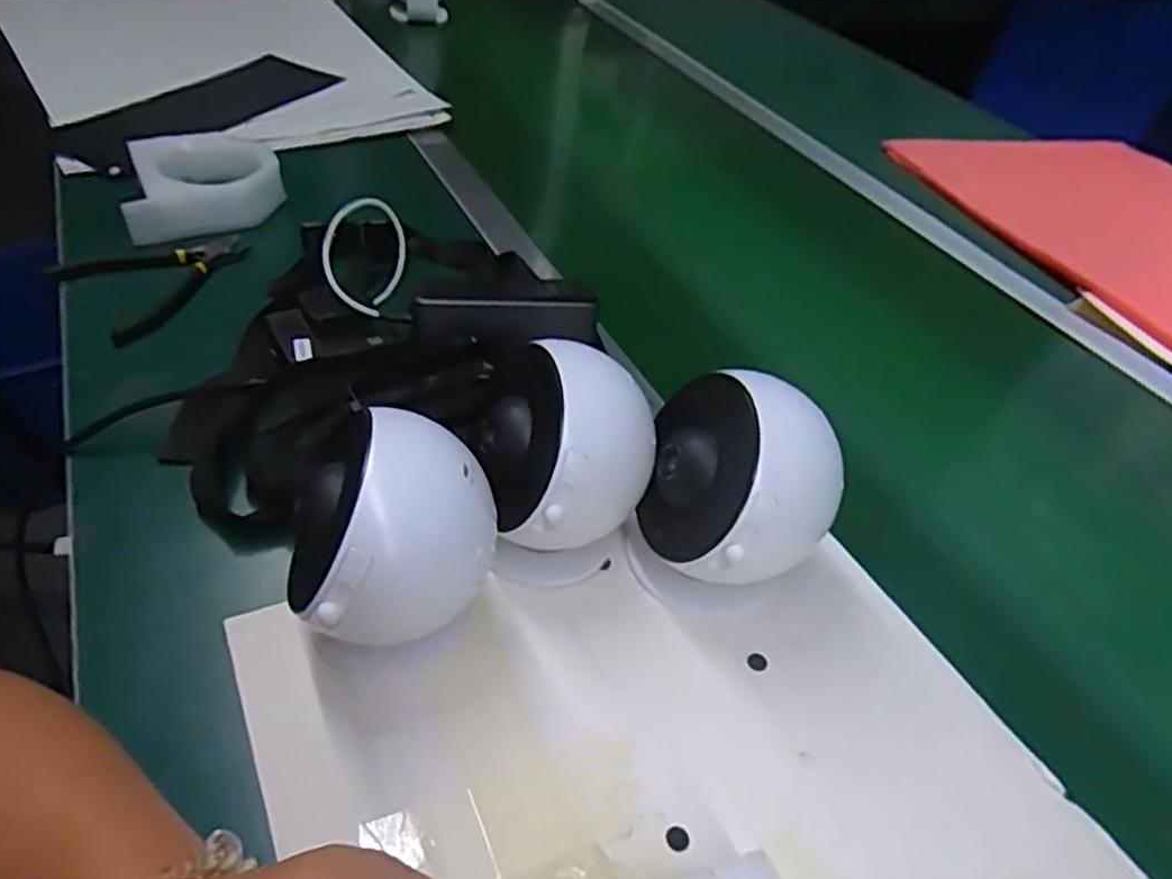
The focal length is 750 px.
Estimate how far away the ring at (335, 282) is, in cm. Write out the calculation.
Endpoints: (364, 196), (364, 316)
Actual size ≈ 8.5 cm
Apparent size = 316 - 196 = 120 px
Distance = focal length * actual size / apparent size = 750 * 8.5 / 120 = 53.1 cm
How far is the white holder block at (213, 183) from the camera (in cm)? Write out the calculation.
Endpoints: (121, 207), (283, 181)
Actual size ≈ 14.5 cm
Apparent size = sqrt((283 - 121)^2 + (207 - 181)^2) = 164 px
Distance = focal length * actual size / apparent size = 750 * 14.5 / 164 = 66.3 cm
